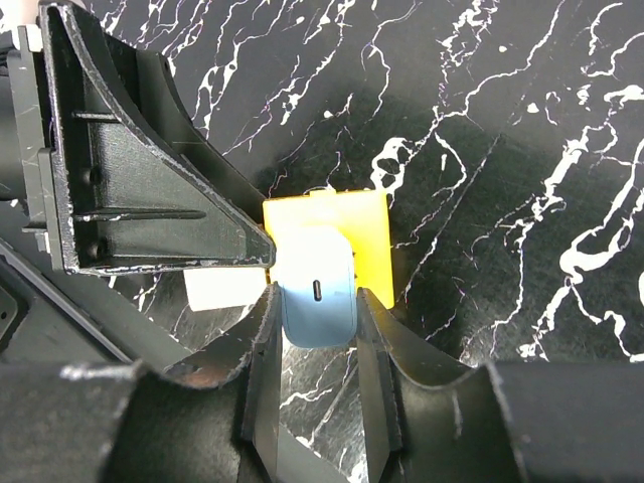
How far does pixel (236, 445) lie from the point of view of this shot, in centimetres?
6.6 cm.

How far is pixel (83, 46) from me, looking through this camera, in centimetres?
13.8 cm.

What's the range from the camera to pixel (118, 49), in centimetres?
18.7 cm.

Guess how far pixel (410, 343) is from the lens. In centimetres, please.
9.1 cm.

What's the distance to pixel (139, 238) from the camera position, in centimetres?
16.8 cm.

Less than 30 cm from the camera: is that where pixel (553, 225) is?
Yes.

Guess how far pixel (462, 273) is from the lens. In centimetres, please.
24.0 cm.

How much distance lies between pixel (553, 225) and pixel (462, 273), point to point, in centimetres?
6.0 cm.

